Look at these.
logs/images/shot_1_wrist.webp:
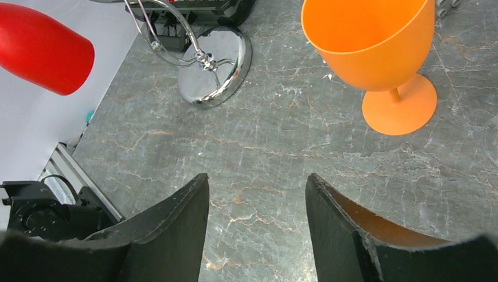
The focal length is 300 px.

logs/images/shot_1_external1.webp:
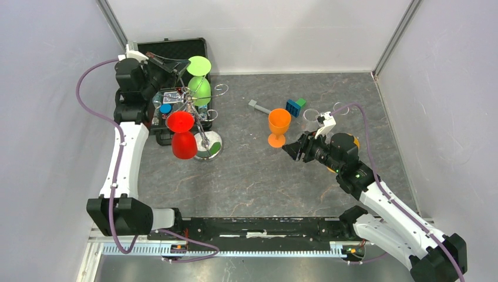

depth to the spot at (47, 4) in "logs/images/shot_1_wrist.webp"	633 millimeters
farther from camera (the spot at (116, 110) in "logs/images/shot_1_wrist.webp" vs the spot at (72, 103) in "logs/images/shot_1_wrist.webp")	The spot at (72, 103) in "logs/images/shot_1_wrist.webp"
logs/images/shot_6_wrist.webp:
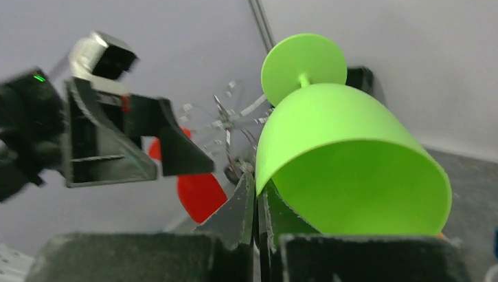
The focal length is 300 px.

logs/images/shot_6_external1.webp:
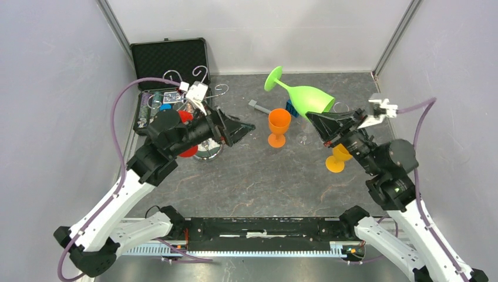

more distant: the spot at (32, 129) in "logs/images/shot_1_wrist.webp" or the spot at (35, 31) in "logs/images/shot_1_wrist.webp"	The spot at (32, 129) in "logs/images/shot_1_wrist.webp"
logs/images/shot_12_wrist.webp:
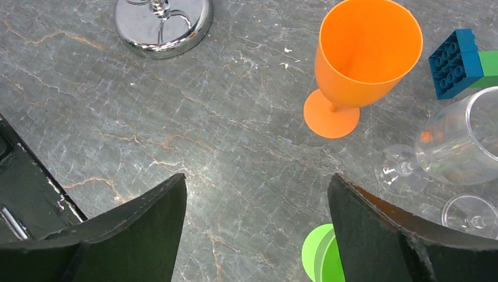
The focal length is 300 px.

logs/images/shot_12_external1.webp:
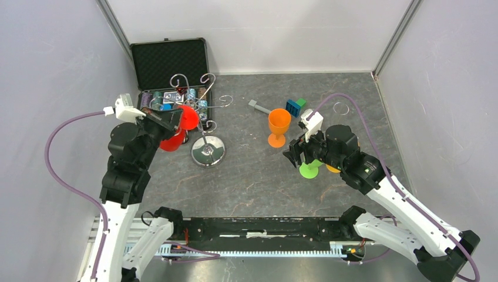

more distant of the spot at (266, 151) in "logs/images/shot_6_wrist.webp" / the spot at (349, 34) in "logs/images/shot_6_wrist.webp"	The spot at (349, 34) in "logs/images/shot_6_wrist.webp"
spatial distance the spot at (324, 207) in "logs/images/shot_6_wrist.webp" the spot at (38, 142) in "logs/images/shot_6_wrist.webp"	333 millimeters
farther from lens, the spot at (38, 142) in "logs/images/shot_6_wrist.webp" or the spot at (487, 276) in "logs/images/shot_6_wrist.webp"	The spot at (38, 142) in "logs/images/shot_6_wrist.webp"
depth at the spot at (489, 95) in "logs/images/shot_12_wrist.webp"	206 millimeters
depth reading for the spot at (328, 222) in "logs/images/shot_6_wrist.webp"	167 millimeters
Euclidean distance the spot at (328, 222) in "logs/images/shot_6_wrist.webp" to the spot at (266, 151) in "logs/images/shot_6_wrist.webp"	66 millimeters
